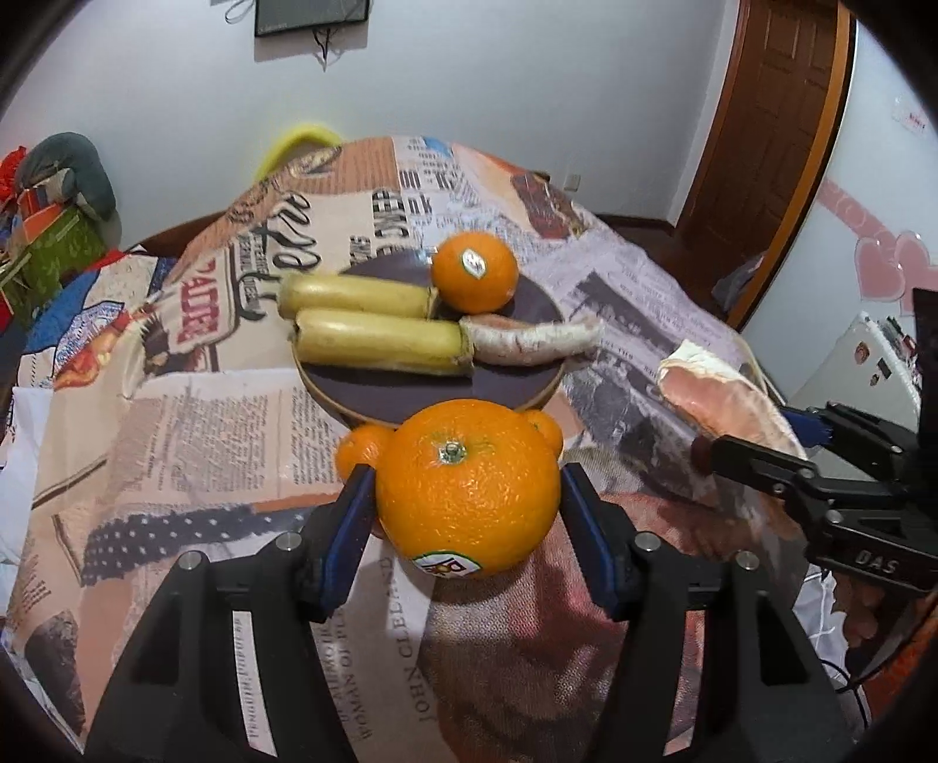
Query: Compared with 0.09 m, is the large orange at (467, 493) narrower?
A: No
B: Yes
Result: B
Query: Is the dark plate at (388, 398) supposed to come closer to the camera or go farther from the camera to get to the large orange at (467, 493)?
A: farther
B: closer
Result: B
